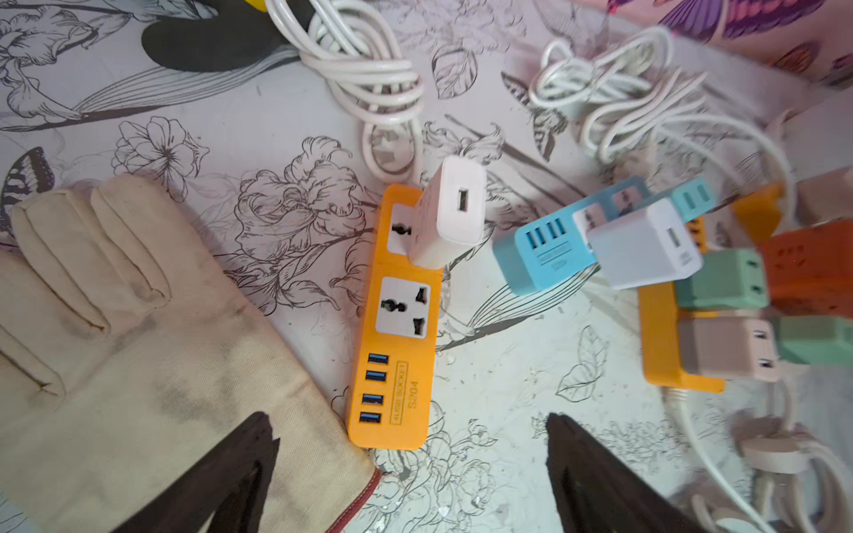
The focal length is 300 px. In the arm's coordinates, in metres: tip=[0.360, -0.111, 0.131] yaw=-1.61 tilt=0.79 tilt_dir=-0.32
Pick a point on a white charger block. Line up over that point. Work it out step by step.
White charger block: at (644, 248)
Going straight down, the gripper lands at: (372, 393)
Error right in the image ≈ 0.188 m
Error up in the image ≈ 0.089 m
Image right, in the arm's axes = (cos(yaw), sin(yaw)) = (cos(-1.61), sin(-1.61)) = (-0.039, -0.999)
Image up, in the arm's axes = (-sin(yaw), cos(yaw)) = (0.999, -0.039)
Move = error right · image right + error up · image up = 0.188 · (-0.039, -0.999) + 0.089 · (0.999, -0.039) = (0.082, -0.191) m
Goal = tip + move = (0.360, -0.111) + (0.082, -0.191) = (0.442, -0.302) m
Length of the move = √(0.082² + (-0.191)²) = 0.208 m
Lined up already (within 0.02 m)? 0.208 ≥ 0.02, so no
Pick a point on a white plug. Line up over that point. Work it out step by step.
White plug: at (451, 204)
Going straight down, the gripper lands at: (372, 393)
Error right in the image ≈ 0.028 m
Error up in the image ≈ 0.091 m
Image right, in the arm's axes = (cos(yaw), sin(yaw)) = (cos(-1.61), sin(-1.61)) = (-0.039, -0.999)
Image up, in the arm's axes = (-sin(yaw), cos(yaw)) = (0.999, -0.039)
Move = error right · image right + error up · image up = 0.028 · (-0.039, -0.999) + 0.091 · (0.999, -0.039) = (0.090, -0.032) m
Goal = tip + move = (0.360, -0.111) + (0.090, -0.032) = (0.450, -0.143) m
Length of the move = √(0.090² + (-0.032)²) = 0.096 m
Lined up already (within 0.02 m)? 0.096 ≥ 0.02, so no
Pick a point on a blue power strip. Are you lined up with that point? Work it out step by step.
Blue power strip: at (540, 254)
Going straight down, the gripper lands at: (372, 393)
Error right in the image ≈ 0.126 m
Error up in the image ≈ 0.091 m
Image right, in the arm's axes = (cos(yaw), sin(yaw)) = (cos(-1.61), sin(-1.61)) = (-0.039, -0.999)
Image up, in the arm's axes = (-sin(yaw), cos(yaw)) = (0.999, -0.039)
Move = error right · image right + error up · image up = 0.126 · (-0.039, -0.999) + 0.091 · (0.999, -0.039) = (0.086, -0.129) m
Goal = tip + move = (0.360, -0.111) + (0.086, -0.129) = (0.446, -0.240) m
Length of the move = √(0.086² + (-0.129)²) = 0.155 m
Lined up (within 0.02 m)? 0.155 ≥ 0.02, so no
